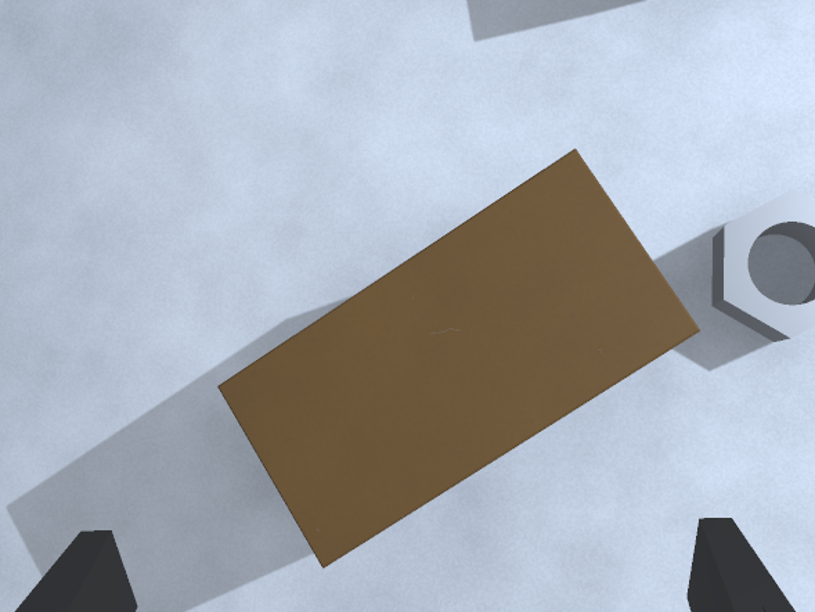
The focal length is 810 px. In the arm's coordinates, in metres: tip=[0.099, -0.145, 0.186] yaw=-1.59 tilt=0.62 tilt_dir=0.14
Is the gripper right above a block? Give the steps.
Block: at (455, 357)
Where the gripper would land if lowered vertically: (490, 473)
Error right in the image ≈ 0.001 m
Error up in the image ≈ 0.029 m
Image right, in the arm's axes = (cos(yaw), sin(yaw)) = (cos(-1.59), sin(-1.59)) = (-0.019, -1.000)
Image up, in the arm's axes = (-sin(yaw), cos(yaw)) = (1.000, -0.019)
Move = error right · image right + error up · image up = 0.001 · (-0.019, -1.000) + 0.029 · (1.000, -0.019) = (0.029, -0.002) m
Goal = tip + move = (0.099, -0.145) + (0.029, -0.002) = (0.128, -0.147) m
Length of the move = √(0.029² + (-0.002)²) = 0.029 m
Lined up (within 0.02 m)? 0.029 ≥ 0.02, so no
